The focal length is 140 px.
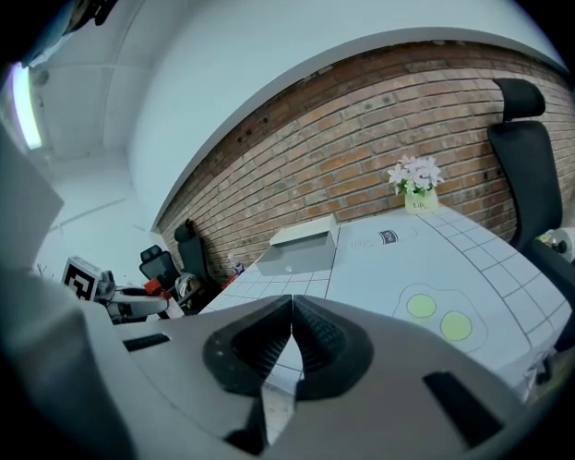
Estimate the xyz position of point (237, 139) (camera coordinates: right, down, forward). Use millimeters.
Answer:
(-292, -523, 705)

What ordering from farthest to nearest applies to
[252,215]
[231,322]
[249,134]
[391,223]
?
[252,215] > [249,134] > [391,223] > [231,322]

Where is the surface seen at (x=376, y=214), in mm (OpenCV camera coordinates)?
(394, -68, 557)

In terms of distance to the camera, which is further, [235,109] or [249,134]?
[249,134]

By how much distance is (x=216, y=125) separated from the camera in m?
0.565

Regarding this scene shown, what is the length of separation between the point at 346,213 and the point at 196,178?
3.732ft

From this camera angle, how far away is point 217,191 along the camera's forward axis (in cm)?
92.6

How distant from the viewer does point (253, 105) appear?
51.7 centimetres

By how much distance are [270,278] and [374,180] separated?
559 millimetres

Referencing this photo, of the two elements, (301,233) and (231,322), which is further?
(301,233)

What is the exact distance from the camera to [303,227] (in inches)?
21.98

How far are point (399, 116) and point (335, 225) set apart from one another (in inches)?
20.83

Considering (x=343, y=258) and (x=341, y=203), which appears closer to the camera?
(x=343, y=258)

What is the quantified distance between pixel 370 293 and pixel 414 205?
0.385 metres

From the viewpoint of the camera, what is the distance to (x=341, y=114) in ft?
1.510

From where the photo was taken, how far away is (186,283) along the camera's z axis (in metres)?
1.054

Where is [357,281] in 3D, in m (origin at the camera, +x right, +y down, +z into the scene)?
(0.150, 0.110, 0.270)

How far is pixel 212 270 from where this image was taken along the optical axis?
1.406 metres

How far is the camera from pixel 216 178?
884mm

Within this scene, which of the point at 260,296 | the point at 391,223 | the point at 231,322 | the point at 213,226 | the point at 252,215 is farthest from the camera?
the point at 213,226

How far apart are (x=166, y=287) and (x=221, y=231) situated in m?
1.582

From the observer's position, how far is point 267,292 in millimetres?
367

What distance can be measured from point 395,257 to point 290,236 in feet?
1.143
